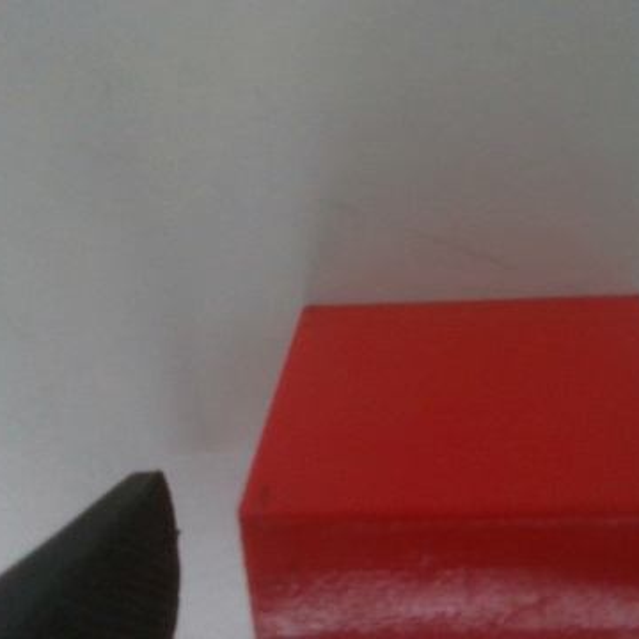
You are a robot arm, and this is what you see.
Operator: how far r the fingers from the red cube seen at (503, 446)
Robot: 38 mm.
